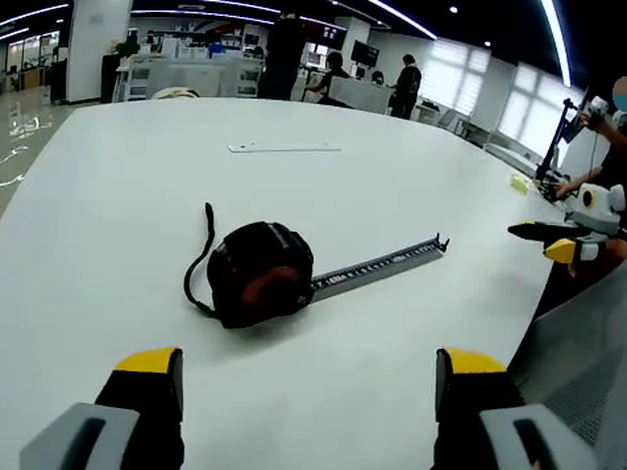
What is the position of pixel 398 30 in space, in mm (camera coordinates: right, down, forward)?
(2215, -5435, 5647)

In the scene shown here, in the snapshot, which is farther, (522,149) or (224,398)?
(522,149)

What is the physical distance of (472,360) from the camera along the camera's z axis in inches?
3.31

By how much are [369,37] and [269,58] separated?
17.680 ft

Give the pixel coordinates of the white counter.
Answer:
(83, 208)

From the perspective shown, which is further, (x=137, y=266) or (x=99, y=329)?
(x=137, y=266)

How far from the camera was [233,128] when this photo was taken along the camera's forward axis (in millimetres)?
664

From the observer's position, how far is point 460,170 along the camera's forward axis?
34.79 inches

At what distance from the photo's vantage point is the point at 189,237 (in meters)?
0.302

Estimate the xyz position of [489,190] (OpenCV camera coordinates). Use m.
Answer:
(0.596, -0.150, 0.796)

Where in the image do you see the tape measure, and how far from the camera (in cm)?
[258, 275], 19.3 cm

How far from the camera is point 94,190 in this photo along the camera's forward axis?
324 millimetres

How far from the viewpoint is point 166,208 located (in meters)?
0.335

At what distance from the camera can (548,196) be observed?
1.054 meters

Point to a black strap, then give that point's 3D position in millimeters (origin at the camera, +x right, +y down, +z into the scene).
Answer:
(192,265), at (-117, 30, 250)

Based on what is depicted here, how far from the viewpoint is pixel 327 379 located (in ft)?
0.669

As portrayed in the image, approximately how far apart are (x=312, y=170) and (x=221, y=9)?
23.028 feet

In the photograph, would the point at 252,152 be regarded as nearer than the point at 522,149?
Yes

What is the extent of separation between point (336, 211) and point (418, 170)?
423mm

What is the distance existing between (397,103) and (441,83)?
2687 millimetres
